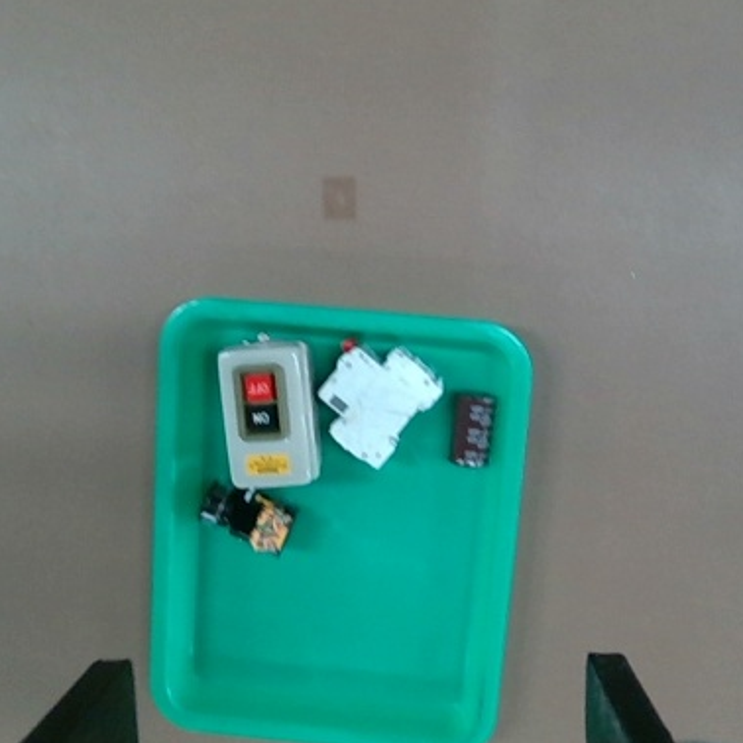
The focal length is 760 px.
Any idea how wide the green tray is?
I'd say 10.3 inches.
